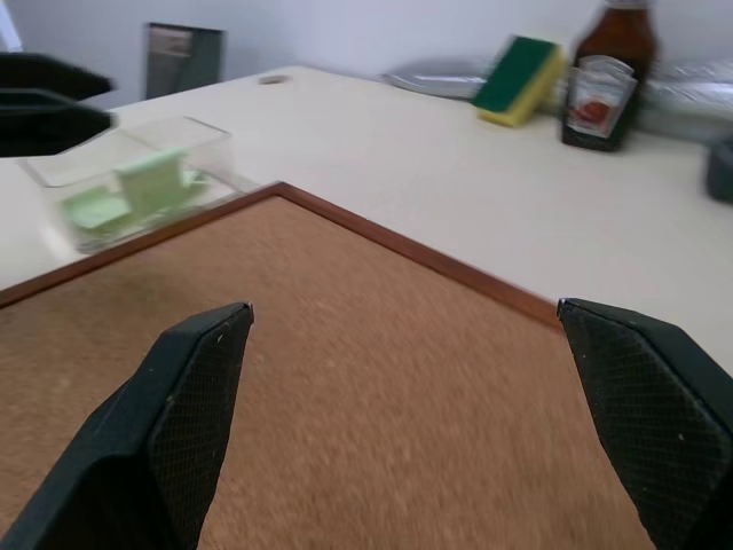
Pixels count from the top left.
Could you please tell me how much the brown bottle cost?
Sorry, I can't tell from the photo.
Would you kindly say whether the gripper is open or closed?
It is open.
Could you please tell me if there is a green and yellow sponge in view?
Yes, there is.
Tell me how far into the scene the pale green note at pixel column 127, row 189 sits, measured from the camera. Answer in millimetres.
358
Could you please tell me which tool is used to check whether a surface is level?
A spirit level.
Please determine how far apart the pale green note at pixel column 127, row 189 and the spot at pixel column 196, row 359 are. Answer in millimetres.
339
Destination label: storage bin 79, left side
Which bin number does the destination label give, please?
Bin 79.
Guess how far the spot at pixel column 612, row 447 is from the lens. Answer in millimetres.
81
